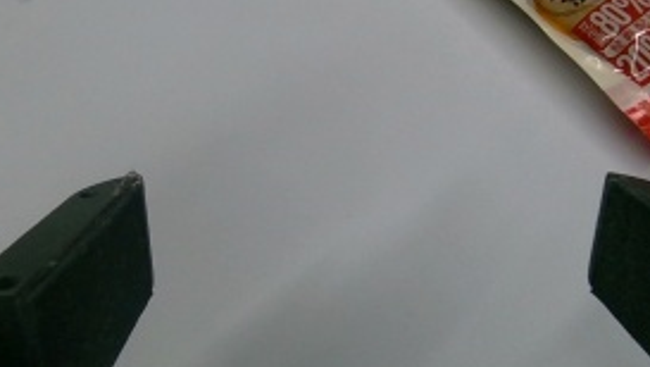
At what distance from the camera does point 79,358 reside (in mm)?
71

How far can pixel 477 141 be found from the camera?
0.162 metres

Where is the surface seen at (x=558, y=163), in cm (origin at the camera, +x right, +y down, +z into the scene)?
(7.0, -0.6, 15.6)

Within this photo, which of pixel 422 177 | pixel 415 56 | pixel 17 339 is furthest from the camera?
pixel 415 56

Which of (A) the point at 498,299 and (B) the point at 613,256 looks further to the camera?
(A) the point at 498,299

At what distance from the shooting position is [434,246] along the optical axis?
0.145 m

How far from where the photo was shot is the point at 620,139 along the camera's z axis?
0.519 feet

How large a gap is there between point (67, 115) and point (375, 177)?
0.364ft

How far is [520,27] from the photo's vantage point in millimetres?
185

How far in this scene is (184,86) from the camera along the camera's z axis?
0.601ft

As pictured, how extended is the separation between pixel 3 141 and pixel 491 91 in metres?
0.168

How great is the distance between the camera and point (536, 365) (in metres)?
0.128

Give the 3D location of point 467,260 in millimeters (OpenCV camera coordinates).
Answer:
(39, 21, 143)

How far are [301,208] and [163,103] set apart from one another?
0.066m

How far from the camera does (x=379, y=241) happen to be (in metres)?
0.147

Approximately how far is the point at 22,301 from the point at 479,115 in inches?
5.56

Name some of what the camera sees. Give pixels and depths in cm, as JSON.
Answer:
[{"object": "sauce pouch", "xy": [632, 15], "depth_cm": 16.0}]
